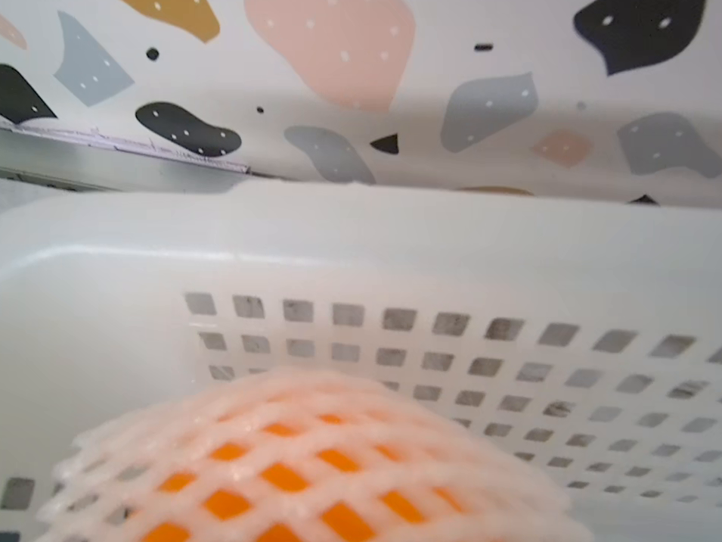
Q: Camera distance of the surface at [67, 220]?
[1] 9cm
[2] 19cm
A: [1]
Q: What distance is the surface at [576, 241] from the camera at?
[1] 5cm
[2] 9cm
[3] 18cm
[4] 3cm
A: [2]
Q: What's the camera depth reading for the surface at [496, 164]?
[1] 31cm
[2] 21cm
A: [2]
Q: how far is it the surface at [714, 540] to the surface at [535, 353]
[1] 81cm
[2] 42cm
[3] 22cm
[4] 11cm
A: [4]
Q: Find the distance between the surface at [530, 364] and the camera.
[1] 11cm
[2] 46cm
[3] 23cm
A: [1]
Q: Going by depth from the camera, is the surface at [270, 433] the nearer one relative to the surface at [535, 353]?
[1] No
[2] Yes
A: [2]
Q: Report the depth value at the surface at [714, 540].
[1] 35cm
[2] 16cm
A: [2]
